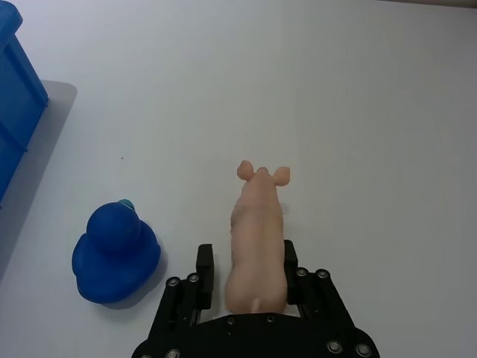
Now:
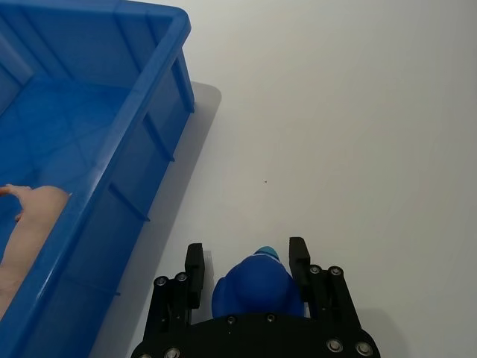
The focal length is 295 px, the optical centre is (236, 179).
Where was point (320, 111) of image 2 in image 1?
[169, 98]
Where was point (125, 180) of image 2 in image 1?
out of view
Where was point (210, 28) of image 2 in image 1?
[62, 34]
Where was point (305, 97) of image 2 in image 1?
[156, 87]
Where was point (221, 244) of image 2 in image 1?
[82, 217]
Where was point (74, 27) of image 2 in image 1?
out of view
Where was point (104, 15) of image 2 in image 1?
out of view
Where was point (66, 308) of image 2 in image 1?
out of view
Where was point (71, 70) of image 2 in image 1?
out of view
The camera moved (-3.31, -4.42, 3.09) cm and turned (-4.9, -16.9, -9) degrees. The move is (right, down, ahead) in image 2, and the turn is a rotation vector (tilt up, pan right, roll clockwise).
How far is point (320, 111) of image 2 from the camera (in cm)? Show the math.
Same point in image 1: (169, 98)
Lens distortion: small
Corrected for the turn = (169, 98) rotated by (4.9, 16.9, 9) degrees = (272, 69)
Parallax in x = 272 - 320 = -48 px
Pixels from centre = 272 - 236 = 36 px
Depth = (focal length × move right - pixels from centre × move ahead) / parallax = (295 × (-3.31) - 36 × 3.09) / (-48) = (-976.45 - 111.24) / (-48) = -1087.69 / (-48) = 22.7 cm
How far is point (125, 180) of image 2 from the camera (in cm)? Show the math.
Same point in image 1: out of view, so can't triangulate
Depth ≈ 15.2 cm
